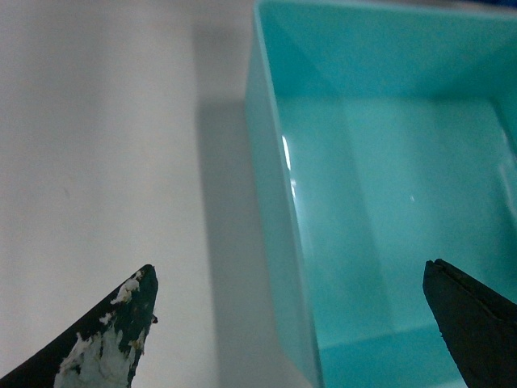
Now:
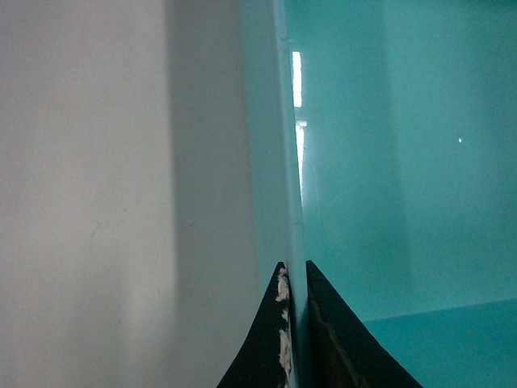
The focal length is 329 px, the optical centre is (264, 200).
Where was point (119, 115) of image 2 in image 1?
[168, 206]
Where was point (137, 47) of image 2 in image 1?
[178, 157]
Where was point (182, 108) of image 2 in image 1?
[211, 197]
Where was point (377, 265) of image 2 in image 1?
[365, 302]
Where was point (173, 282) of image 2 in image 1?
[213, 326]
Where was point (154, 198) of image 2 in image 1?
[196, 263]
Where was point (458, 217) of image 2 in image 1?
[422, 260]
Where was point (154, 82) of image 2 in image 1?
[191, 180]
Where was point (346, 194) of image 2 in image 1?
[335, 249]
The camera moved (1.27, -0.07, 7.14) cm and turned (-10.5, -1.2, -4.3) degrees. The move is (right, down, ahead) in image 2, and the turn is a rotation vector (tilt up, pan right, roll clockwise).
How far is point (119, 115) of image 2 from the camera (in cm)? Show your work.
In image 1: (168, 206)
Lens distortion: small
Without the rotation = (168, 206) rotated by (10.5, 1.2, 4.3) degrees = (176, 138)
Shift in x = 176 - 119 = 57 px
Pixels from centre = 176 - 264 = -88 px
Depth = (focal length · move right - pixels from centre · move ahead) / shift = (329 · 1.27 - (-88) · 7.14) / 57 = (417.83 - (-628.32)) / 57 = 1046.15 / 57 = 18.4 cm
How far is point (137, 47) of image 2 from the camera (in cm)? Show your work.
In image 1: (178, 157)
Lens distortion: small
Without the rotation = (178, 157) rotated by (10.5, 1.2, 4.3) degrees = (188, 87)
Shift in x = 188 - 137 = 51 px
Pixels from centre = 188 - 264 = -76 px
Depth = (focal length · move right - pixels from centre · move ahead) / shift = (329 · 1.27 - (-76) · 7.14) / 51 = (417.83 - (-542.64)) / 51 = 960.47 / 51 = 18.8 cm
